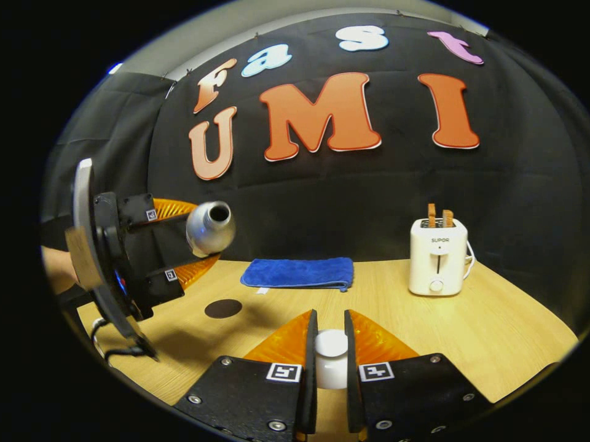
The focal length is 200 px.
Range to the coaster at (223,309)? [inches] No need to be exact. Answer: 14
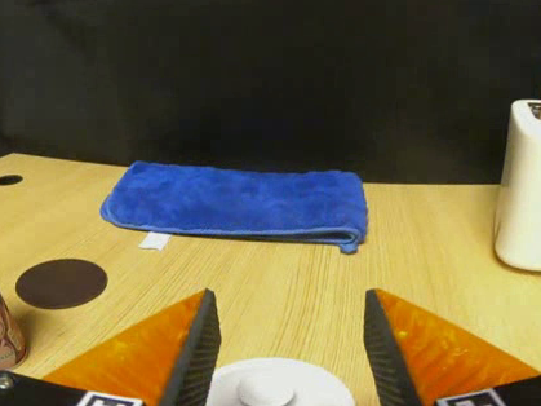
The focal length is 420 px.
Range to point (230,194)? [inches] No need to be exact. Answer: 19
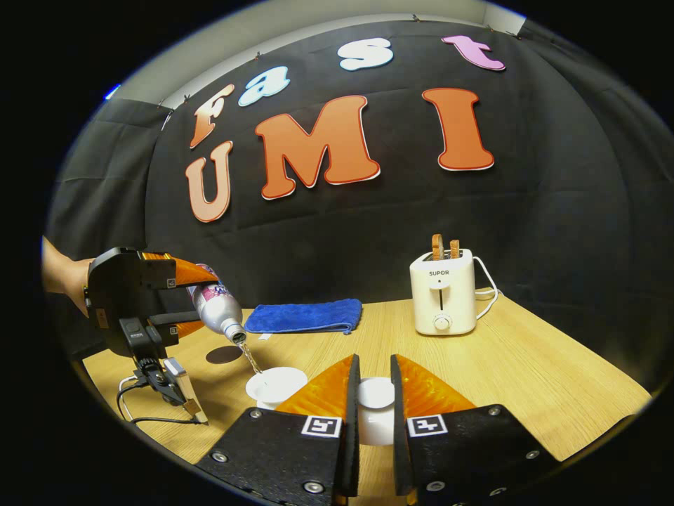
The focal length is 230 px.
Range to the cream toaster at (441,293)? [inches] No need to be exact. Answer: 13
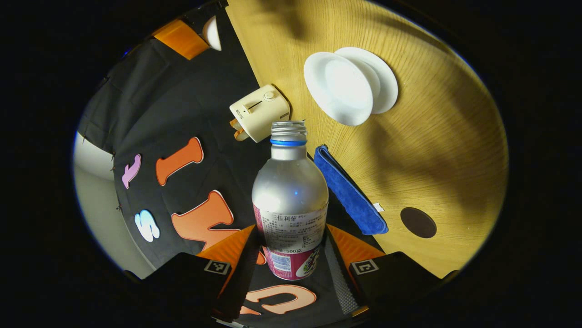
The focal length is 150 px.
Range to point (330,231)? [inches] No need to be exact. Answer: 5
